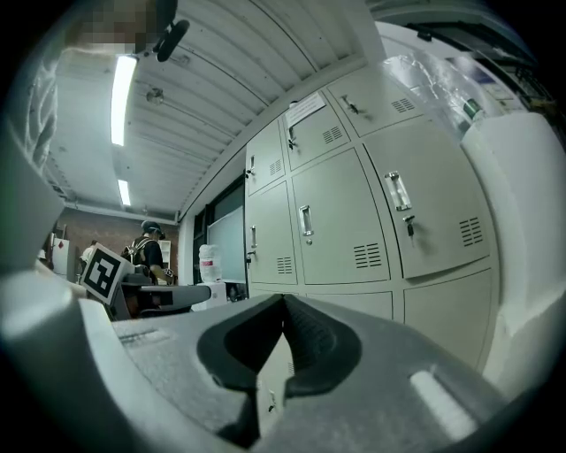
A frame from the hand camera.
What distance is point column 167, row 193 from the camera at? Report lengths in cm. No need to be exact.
275 centimetres
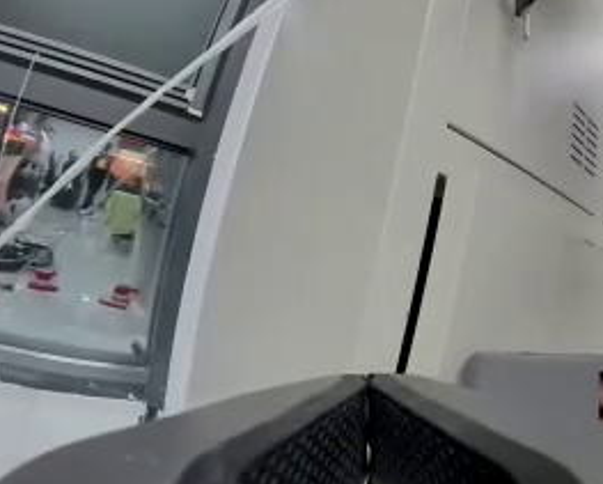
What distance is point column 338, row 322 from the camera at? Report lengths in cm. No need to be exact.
20 centimetres
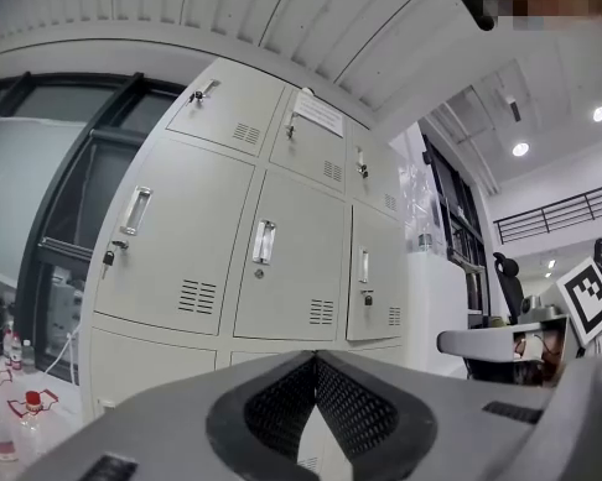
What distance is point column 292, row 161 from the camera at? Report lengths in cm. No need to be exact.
54 centimetres
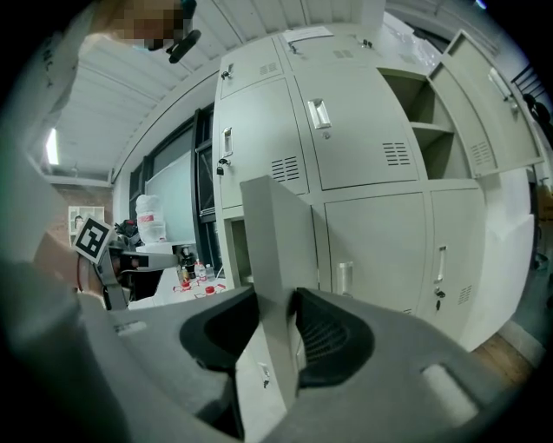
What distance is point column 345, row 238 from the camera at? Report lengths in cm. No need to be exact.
29 centimetres
